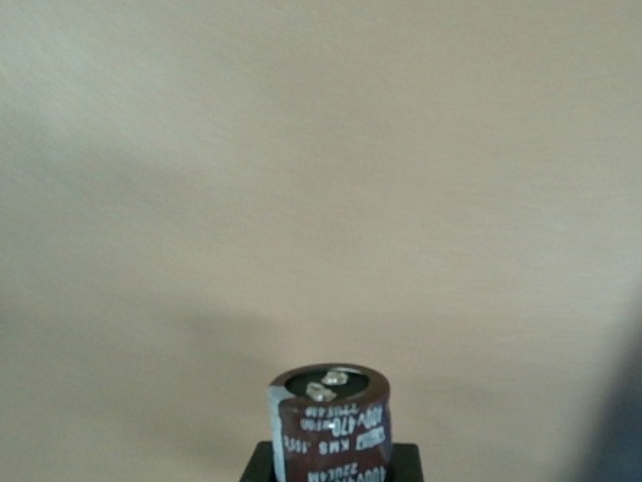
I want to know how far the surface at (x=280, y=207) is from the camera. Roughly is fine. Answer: 22 centimeters
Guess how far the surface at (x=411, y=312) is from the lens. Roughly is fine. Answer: 21 centimeters
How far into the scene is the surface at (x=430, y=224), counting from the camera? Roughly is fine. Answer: 21 centimeters
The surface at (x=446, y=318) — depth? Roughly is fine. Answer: 21 centimeters
